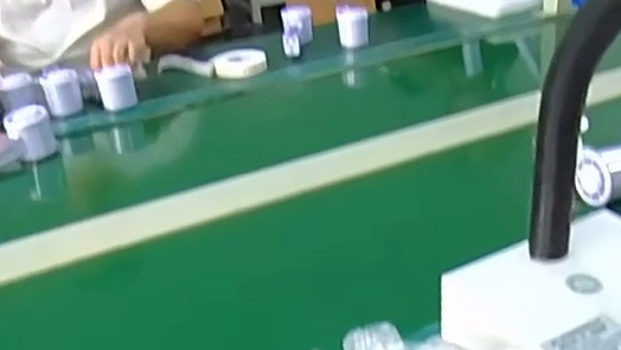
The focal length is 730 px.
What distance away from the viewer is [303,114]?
5.581ft

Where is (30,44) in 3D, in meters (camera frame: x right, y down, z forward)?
(-0.545, -0.253, 1.463)

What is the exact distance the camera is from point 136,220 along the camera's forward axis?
87.7 cm

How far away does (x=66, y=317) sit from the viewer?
29.45 inches

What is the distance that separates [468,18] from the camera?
59.88 inches

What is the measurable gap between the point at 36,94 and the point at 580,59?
0.92 metres

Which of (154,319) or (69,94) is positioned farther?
(69,94)

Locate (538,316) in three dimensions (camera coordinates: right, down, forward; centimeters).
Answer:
(15.1, 9.3, 47.7)

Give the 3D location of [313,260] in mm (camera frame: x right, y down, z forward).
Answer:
(4, 101, 862)

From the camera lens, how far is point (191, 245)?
819 mm

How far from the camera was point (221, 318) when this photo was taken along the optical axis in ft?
2.72

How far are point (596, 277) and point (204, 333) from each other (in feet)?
1.53

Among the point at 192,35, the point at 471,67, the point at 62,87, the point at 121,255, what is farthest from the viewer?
the point at 471,67

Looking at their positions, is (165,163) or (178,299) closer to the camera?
(178,299)

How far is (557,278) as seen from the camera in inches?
19.65

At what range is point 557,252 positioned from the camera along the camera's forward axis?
0.51 metres

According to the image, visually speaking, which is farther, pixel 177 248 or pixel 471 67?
pixel 471 67

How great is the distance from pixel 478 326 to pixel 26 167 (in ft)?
2.50

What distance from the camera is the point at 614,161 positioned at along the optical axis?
0.79 m

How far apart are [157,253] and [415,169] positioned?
1.006 ft

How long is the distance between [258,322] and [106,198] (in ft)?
3.29

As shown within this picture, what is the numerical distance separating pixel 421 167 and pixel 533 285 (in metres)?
0.36

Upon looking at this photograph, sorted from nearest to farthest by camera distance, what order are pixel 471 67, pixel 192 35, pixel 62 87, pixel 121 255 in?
pixel 121 255 → pixel 62 87 → pixel 192 35 → pixel 471 67
